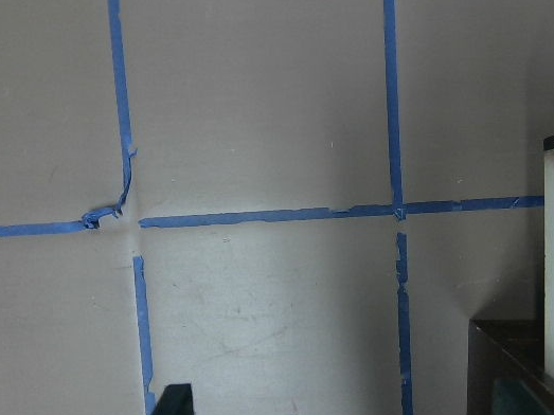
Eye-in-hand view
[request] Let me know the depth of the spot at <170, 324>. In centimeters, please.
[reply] 45.8
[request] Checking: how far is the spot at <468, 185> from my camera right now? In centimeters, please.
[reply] 43.2
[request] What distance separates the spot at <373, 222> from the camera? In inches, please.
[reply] 17.3
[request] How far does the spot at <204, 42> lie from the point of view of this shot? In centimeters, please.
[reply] 43.9
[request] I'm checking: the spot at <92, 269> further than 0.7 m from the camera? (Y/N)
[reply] N.
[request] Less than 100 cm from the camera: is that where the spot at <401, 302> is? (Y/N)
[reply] Y.
